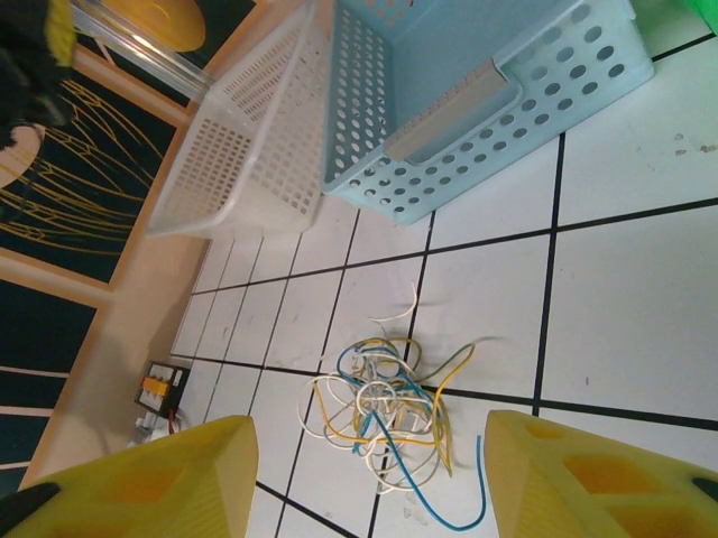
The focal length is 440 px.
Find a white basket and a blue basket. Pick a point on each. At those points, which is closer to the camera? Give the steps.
White basket: pixel (245, 170), depth ≈ 40.1 cm
Blue basket: pixel (440, 112), depth ≈ 24.7 cm
Comparison: 24.7 < 40.1
Closer: blue basket
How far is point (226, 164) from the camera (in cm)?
72.2
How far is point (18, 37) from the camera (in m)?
0.33
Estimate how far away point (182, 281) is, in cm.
78.7
